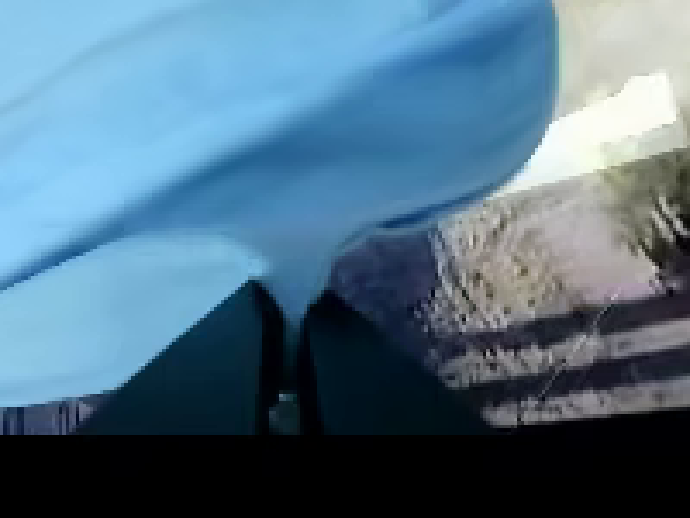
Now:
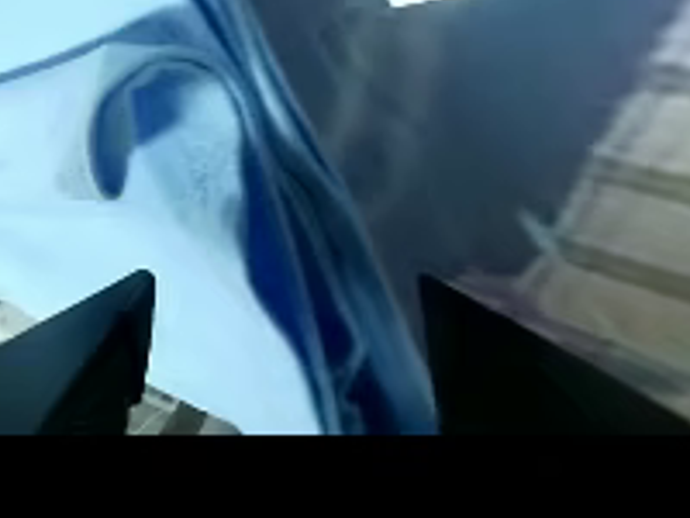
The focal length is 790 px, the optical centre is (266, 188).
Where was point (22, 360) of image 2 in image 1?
on the gripper
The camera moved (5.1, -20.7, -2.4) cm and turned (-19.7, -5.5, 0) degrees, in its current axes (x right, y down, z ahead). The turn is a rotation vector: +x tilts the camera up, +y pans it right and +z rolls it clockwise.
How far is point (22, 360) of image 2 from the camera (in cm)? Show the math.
In image 1: it moves with the camera, so can't triangulate
Depth by eye ~ 14.8 cm
